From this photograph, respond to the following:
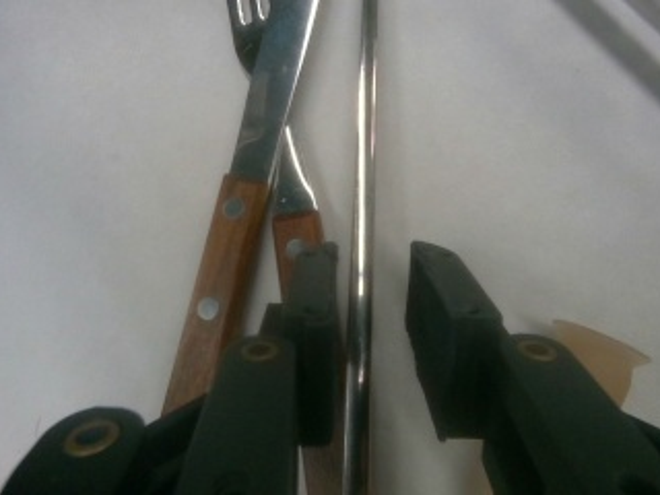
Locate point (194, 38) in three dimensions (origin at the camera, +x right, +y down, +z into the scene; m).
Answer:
(-0.044, -0.068, 0.145)

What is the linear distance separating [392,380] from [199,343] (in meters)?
0.052

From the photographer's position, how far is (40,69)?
15.5cm

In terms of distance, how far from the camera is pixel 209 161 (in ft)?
0.453

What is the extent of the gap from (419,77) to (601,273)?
7.3 cm

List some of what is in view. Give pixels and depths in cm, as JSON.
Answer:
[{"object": "rod", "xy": [368, 124], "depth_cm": 12.9}, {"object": "knife", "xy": [217, 258], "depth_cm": 12.1}]

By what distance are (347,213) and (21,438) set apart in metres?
0.121

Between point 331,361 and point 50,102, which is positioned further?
point 50,102

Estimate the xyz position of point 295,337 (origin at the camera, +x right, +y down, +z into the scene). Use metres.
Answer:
(-0.005, 0.014, 0.071)

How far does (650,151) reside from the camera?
0.379ft

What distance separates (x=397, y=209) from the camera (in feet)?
0.412

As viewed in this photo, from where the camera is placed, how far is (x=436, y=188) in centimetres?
12.4

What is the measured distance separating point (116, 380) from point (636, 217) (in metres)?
0.151

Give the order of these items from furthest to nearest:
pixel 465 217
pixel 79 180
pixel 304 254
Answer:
pixel 79 180
pixel 465 217
pixel 304 254

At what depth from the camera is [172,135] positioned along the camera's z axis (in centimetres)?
14.2

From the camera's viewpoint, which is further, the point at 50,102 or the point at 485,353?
the point at 50,102

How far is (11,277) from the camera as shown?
0.477 ft

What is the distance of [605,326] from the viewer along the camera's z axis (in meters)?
0.112
